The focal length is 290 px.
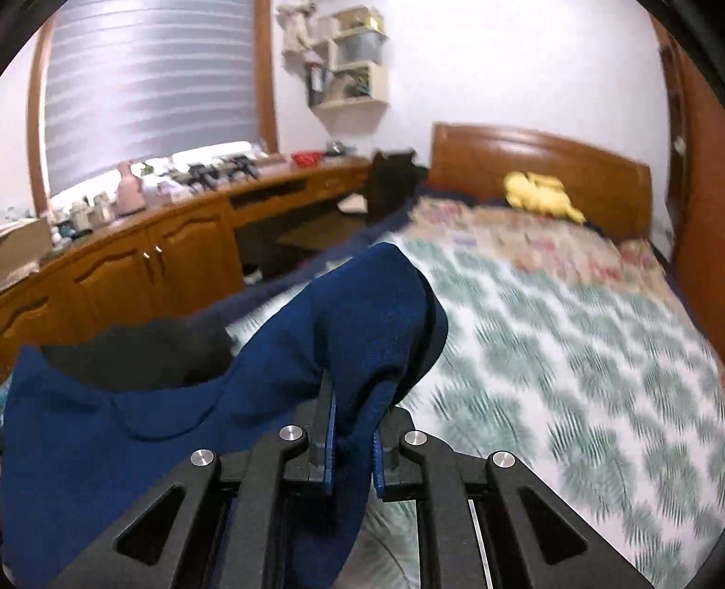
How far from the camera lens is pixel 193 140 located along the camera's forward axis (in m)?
1.251

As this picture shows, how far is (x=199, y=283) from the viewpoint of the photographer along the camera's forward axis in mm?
1074

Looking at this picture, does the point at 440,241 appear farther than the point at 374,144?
No

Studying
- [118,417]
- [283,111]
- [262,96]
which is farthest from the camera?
[283,111]

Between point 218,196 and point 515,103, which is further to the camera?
point 515,103

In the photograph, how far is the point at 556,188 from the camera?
1.226 metres

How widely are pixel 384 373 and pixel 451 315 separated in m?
0.574

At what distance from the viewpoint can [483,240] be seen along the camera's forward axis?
43.29 inches

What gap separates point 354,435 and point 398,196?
1.491 m

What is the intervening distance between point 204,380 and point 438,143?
1.817 metres

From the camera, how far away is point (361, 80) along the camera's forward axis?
5.103 ft

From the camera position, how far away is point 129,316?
32.28 inches

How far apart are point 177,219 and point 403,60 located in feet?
5.753

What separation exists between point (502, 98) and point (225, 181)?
5.512ft

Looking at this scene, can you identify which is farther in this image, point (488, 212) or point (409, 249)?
point (488, 212)

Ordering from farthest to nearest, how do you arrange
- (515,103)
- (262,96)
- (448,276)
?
(262,96) > (515,103) > (448,276)

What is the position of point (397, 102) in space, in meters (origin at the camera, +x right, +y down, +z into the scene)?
(0.260, -1.339, 1.688)

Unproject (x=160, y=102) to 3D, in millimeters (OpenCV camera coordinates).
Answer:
(-1037, -1030, 988)

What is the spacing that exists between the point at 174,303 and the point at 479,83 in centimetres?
205.5

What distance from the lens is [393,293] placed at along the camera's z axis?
4.54 inches

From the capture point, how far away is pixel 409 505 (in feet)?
0.923

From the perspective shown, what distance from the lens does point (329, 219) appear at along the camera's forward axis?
1.599 m

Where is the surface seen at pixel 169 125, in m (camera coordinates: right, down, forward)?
(-1.010, -0.915, 1.091)
